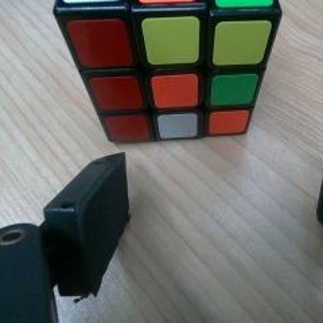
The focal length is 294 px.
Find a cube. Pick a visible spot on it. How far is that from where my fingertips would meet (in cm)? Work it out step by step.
Where the fingertips would meet: at (218, 178), depth: about 11.2 cm
Cube: at (170, 69), depth: about 7.5 cm
Forward = object depth - fingertip depth = 7.5 - 11.2 = -3.7 cm
Right of the fingertips: about -1.5 cm
Down from the fingertips: about -3.0 cm
Total distance = sqrt(forward^2 + right^2 + down^2) = sqrt((-3.7)^2 + (-1.5)^2 + (-3.0)^2) = 5.0 cm
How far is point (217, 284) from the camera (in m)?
0.093
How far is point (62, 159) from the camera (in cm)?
11.5
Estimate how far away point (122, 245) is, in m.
0.099
